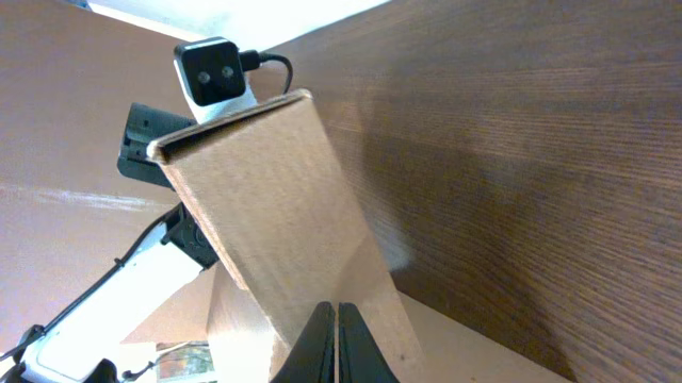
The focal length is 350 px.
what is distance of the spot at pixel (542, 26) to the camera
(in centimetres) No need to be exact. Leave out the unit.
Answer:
23
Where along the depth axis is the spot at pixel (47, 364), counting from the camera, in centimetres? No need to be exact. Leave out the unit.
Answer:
33
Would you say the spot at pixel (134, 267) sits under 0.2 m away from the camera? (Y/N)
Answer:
N
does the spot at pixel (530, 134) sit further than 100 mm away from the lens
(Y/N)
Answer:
Y
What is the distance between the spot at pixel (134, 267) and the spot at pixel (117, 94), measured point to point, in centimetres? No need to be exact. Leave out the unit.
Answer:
60
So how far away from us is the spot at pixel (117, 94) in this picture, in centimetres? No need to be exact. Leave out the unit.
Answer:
78
